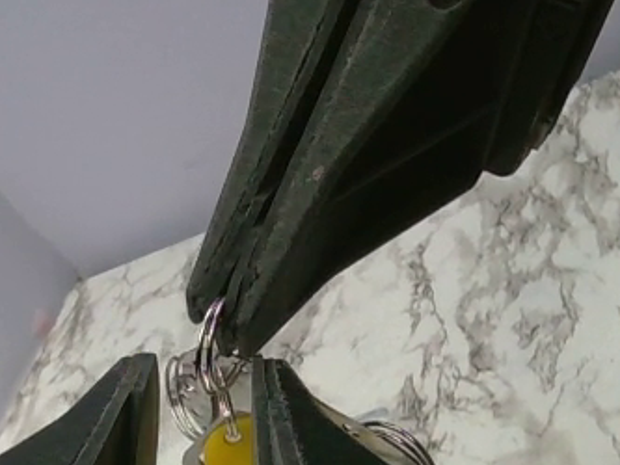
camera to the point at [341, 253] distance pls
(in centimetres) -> 16.8
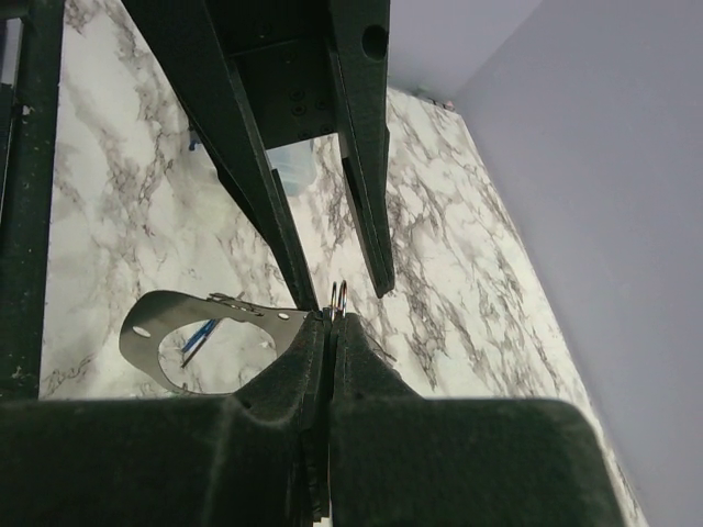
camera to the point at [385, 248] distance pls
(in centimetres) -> 14.8
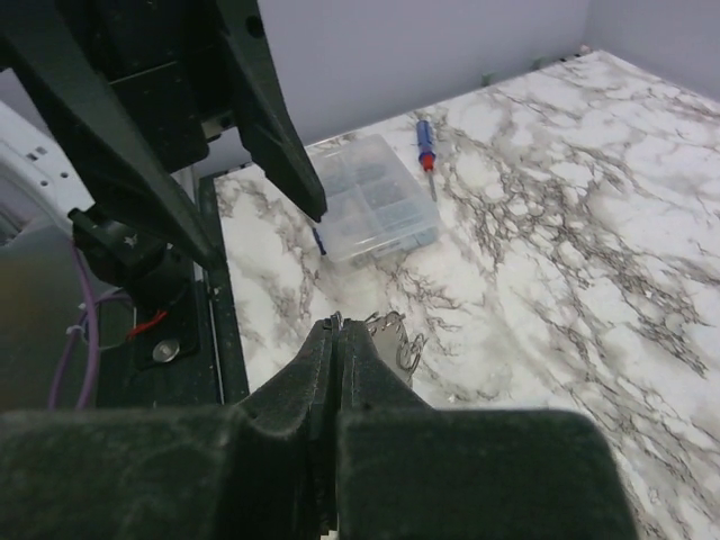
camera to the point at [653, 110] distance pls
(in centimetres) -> 62.2
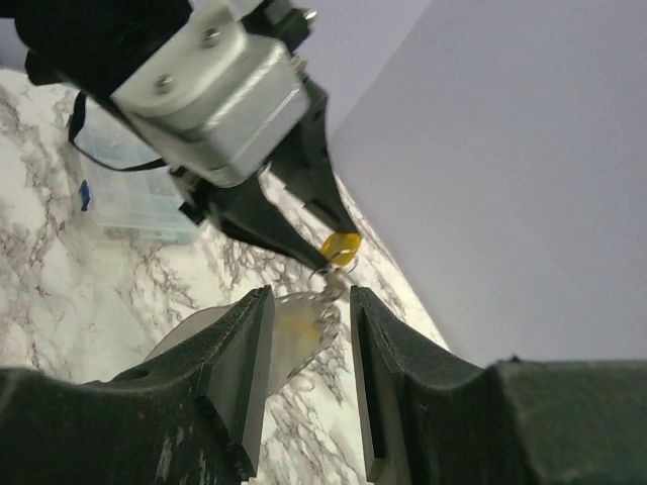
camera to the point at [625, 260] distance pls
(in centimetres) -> 57.5
